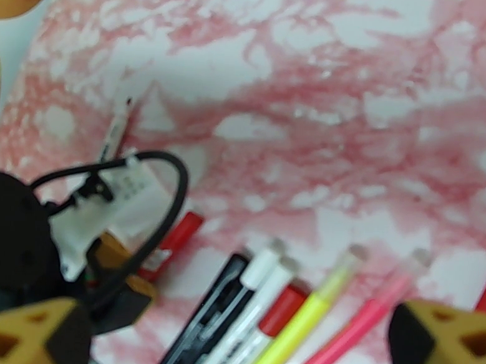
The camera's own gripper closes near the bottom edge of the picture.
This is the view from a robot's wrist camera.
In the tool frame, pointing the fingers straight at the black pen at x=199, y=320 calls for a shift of 0.033 meters left and 0.176 meters down.
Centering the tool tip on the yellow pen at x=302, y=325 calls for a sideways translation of 0.038 meters right.
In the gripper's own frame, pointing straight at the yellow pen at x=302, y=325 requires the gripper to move down.
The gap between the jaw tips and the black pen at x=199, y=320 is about 0.223 meters.
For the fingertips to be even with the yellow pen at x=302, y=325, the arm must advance 0.103 meters.
